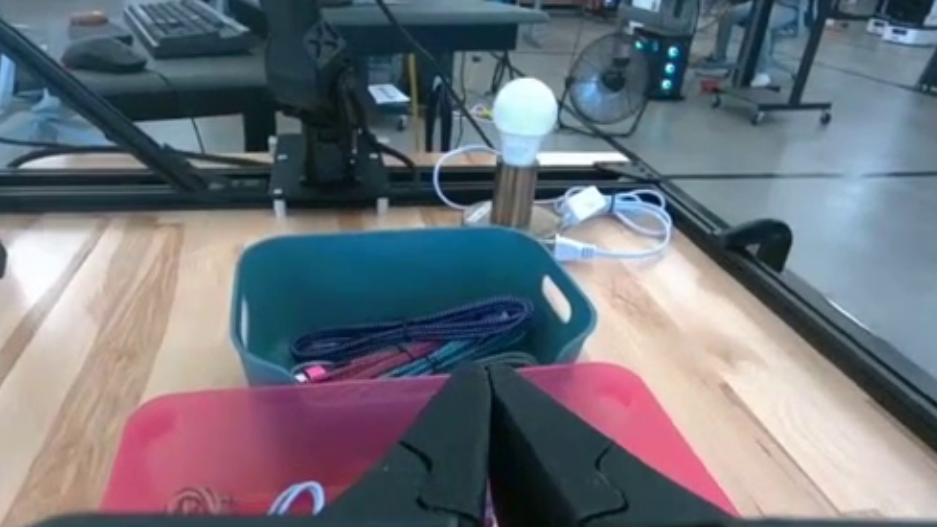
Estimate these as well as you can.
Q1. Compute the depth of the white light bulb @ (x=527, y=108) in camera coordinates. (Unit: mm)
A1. Approximately 538 millimeters.

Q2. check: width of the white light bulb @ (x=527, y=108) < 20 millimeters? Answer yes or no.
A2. No.

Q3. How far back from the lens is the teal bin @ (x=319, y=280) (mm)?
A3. The camera is 422 millimeters from the teal bin @ (x=319, y=280).

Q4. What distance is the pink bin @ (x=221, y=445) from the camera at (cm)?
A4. 30.4 centimeters.

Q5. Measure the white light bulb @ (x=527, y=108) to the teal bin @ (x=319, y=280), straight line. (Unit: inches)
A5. Somewhere around 9.7 inches.

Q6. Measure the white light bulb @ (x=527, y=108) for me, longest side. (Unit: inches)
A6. Roughly 2.9 inches at its longest.

